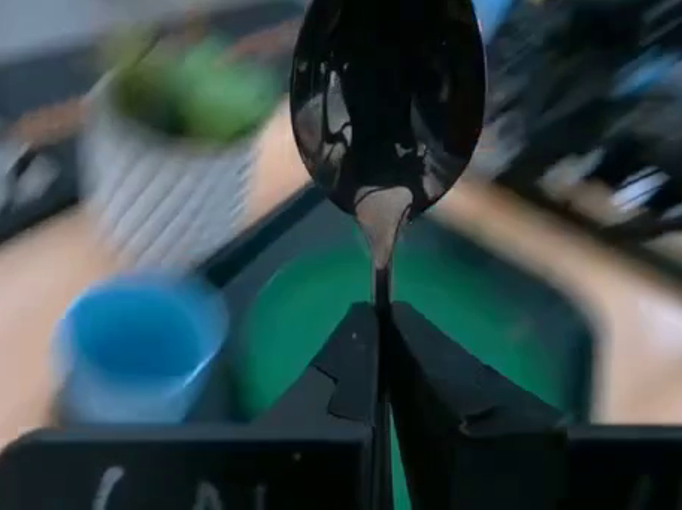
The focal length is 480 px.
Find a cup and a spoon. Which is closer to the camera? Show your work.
Cup: at (141, 331), depth ≈ 28.5 cm
Spoon: at (385, 91), depth ≈ 10.4 cm
Compare the depths: 10.4 < 28.5
Closer: spoon
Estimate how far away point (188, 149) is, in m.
0.342
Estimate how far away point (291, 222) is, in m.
0.497
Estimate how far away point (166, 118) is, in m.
0.338
